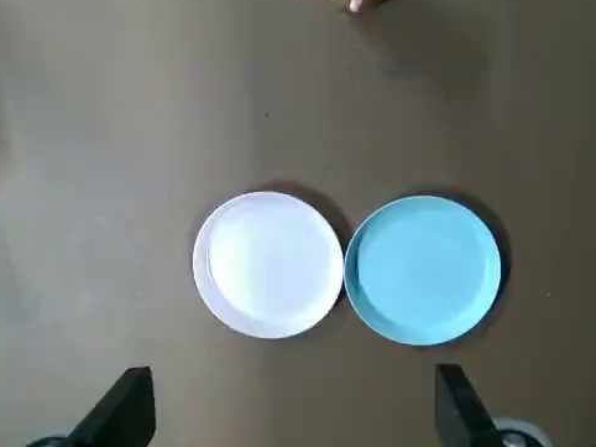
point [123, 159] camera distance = 0.599 m
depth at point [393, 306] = 0.590 m
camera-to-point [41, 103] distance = 0.597 m
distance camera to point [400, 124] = 0.544 m
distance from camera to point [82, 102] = 0.590 m
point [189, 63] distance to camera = 0.561 m
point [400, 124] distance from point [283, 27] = 0.173 m
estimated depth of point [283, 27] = 0.538 m
